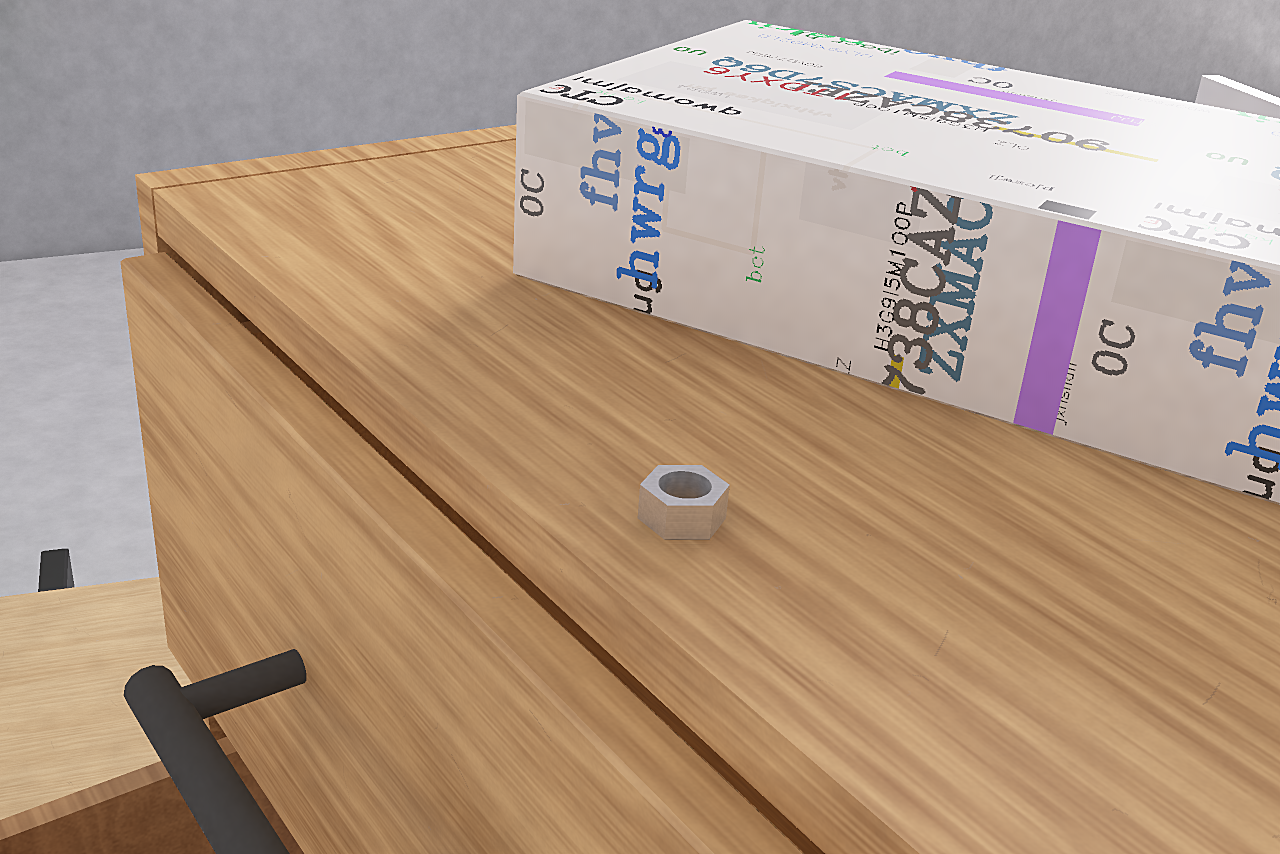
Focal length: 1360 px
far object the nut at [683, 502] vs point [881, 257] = Point [881, 257]
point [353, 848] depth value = 302 mm
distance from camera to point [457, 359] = 273 mm
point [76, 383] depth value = 2977 mm
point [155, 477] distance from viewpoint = 368 mm
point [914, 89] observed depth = 318 mm
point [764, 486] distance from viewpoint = 237 mm
